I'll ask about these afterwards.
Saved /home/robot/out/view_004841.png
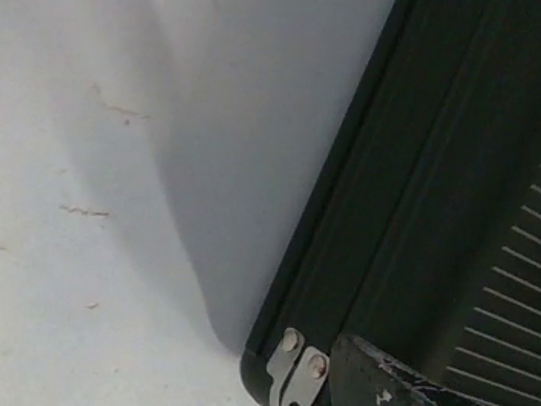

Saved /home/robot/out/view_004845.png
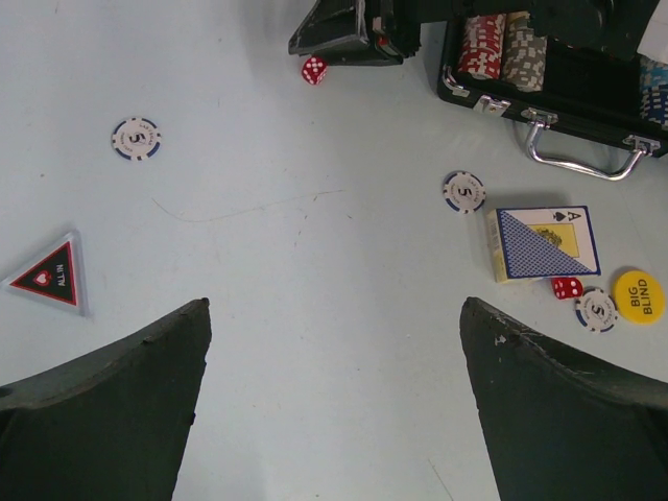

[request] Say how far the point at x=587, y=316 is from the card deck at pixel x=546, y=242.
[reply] 3.1 inches
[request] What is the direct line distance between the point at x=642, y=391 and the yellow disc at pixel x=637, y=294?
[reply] 16.2 inches
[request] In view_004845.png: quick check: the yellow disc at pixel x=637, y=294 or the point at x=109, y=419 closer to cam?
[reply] The point at x=109, y=419
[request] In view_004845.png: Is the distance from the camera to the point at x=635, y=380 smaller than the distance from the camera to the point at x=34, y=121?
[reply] Yes
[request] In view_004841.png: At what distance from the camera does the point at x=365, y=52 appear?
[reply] 8.2 inches
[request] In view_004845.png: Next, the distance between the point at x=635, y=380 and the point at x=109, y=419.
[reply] 3.8 inches
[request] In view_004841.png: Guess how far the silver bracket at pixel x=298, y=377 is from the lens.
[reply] 6.9 inches
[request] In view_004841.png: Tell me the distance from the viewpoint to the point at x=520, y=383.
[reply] 6.9 inches
